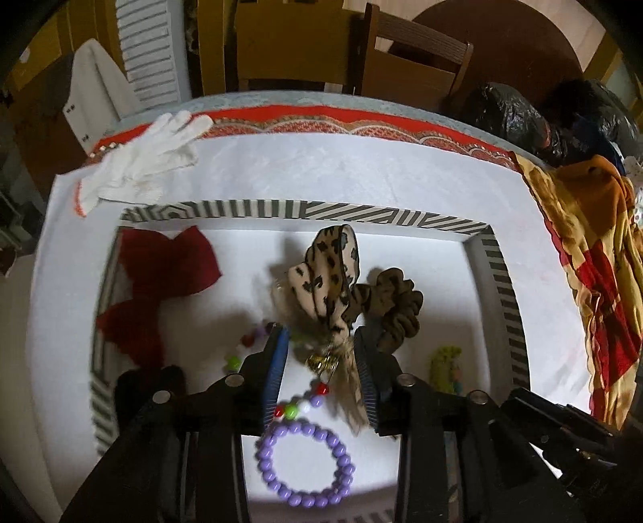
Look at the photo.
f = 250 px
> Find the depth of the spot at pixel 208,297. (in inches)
6.6
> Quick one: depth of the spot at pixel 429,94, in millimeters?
608
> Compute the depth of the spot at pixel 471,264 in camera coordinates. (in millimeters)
219
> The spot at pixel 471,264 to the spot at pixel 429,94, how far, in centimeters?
72.4
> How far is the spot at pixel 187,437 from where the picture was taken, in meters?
0.060
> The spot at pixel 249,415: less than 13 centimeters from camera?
yes
